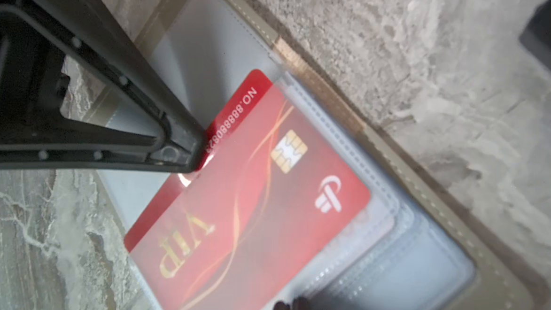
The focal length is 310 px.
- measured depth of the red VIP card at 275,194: 10 centimetres
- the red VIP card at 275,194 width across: 5 centimetres
